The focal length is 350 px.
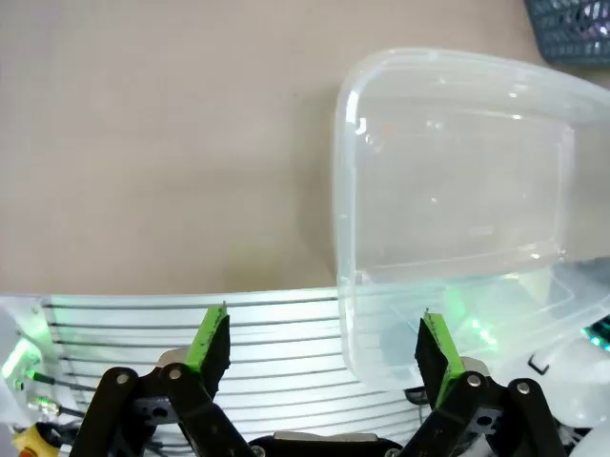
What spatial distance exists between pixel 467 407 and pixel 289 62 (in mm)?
244

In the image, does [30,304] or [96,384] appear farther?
[96,384]

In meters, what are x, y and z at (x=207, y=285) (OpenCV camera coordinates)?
(-0.080, 0.042, 0.274)

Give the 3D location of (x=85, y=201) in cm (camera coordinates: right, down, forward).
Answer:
(-17.6, -2.6, 23.8)

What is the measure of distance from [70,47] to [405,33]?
27.5 centimetres

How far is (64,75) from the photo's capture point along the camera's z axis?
8.18 inches

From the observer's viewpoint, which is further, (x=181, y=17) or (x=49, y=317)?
(x=49, y=317)

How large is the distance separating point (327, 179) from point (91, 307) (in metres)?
0.357

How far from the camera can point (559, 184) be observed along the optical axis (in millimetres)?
308

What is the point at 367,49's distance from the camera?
0.243 metres

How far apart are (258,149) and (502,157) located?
0.739ft

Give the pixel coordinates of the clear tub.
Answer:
(457, 191)

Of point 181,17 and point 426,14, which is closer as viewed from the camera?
point 181,17

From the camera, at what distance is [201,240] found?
10.35 inches

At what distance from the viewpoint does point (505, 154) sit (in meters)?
0.286

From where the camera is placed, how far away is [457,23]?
0.247 m

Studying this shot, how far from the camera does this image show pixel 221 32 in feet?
0.733

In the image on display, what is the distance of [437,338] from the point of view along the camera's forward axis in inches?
4.64
